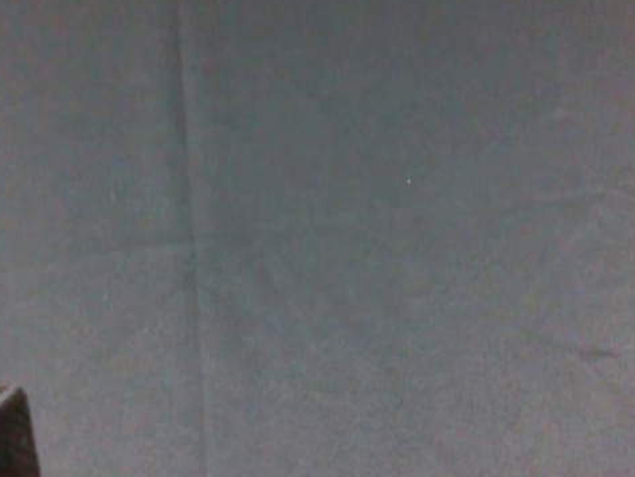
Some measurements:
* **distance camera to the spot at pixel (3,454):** 11.4 centimetres
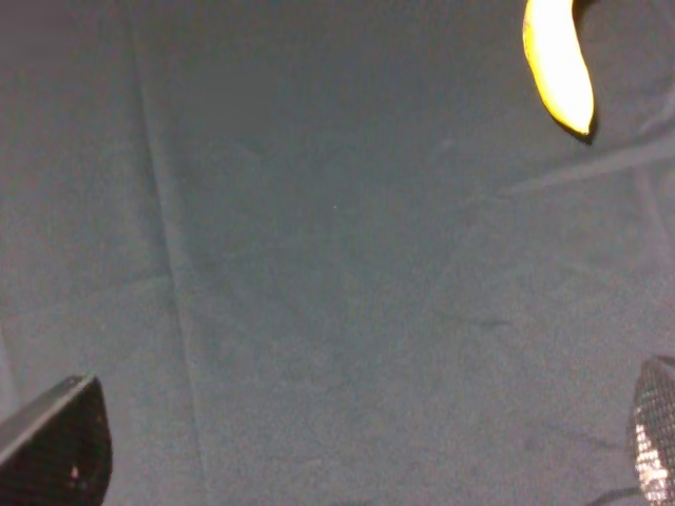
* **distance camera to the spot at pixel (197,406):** 34.8 centimetres
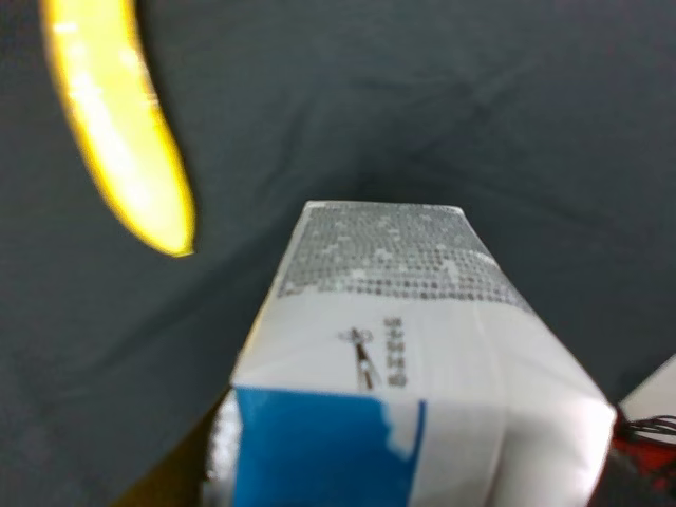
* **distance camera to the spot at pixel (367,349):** 7.5 centimetres
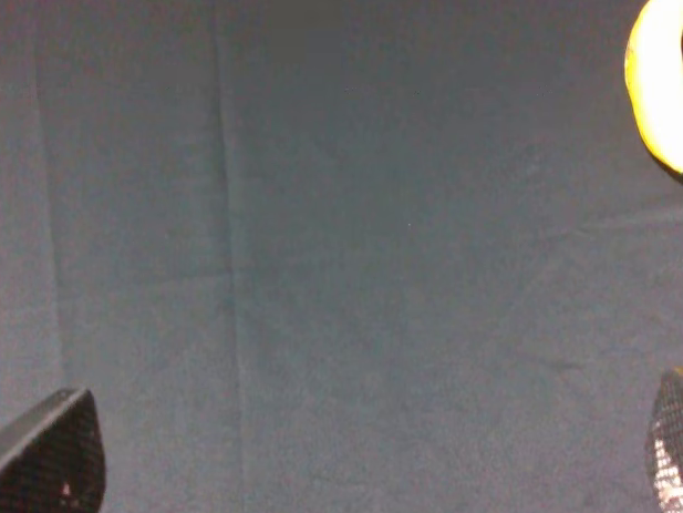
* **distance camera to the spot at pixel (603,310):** 38.6 centimetres
